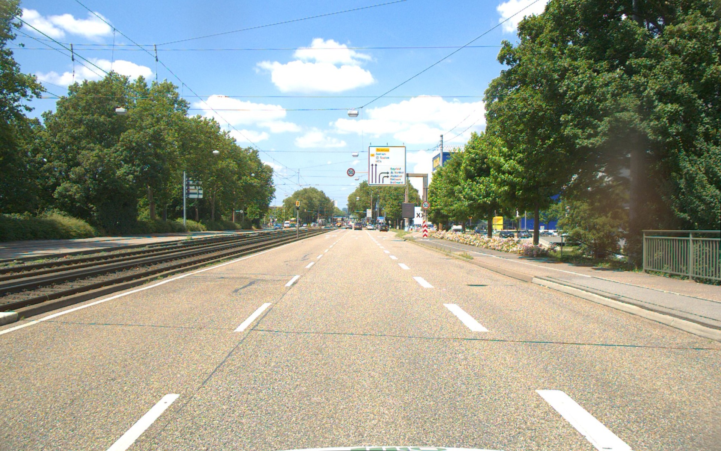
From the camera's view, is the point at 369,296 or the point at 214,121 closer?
the point at 369,296

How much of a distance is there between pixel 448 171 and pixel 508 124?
32.3 m

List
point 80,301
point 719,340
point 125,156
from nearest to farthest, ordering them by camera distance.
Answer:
point 719,340 → point 80,301 → point 125,156

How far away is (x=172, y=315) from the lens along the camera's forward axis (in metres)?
9.01

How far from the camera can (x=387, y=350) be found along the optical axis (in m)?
6.86

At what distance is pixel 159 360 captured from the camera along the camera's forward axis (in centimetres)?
620

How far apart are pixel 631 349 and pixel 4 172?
44960 mm

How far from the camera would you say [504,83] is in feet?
83.1

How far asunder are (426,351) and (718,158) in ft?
38.5

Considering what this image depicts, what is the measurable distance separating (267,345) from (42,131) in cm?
5145

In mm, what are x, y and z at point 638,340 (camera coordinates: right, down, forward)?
(3432, 1421, 7633)

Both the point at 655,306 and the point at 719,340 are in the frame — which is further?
the point at 655,306

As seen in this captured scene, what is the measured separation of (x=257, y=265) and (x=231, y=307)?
369 inches

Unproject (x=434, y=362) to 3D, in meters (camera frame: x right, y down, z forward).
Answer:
(0.72, 1.41, 6.42)

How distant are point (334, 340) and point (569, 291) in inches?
293

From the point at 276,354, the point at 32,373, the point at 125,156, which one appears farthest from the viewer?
the point at 125,156

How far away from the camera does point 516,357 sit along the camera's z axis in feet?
21.5

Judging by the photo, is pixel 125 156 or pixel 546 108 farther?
pixel 125 156

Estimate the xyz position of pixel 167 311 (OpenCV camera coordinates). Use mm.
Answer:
(-3119, 1334, 9495)

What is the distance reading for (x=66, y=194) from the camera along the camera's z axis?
172 ft

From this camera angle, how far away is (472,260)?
79.3 feet

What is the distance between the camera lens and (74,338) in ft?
24.0

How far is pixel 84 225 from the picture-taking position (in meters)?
49.3
